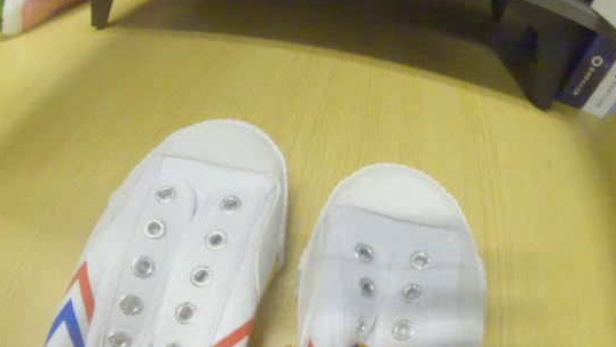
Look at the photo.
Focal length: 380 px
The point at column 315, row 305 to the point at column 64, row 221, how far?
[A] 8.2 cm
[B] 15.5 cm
[B]
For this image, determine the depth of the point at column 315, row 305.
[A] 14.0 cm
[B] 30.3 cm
[A]
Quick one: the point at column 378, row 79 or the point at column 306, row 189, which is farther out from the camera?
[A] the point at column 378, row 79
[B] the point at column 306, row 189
[A]
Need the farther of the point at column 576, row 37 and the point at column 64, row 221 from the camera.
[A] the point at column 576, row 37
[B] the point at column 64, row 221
[A]
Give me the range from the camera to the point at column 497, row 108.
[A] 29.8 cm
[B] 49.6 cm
[A]
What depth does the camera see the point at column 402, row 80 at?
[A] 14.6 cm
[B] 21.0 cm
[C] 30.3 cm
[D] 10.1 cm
[C]
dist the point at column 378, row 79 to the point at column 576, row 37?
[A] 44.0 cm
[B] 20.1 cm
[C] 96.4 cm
[B]
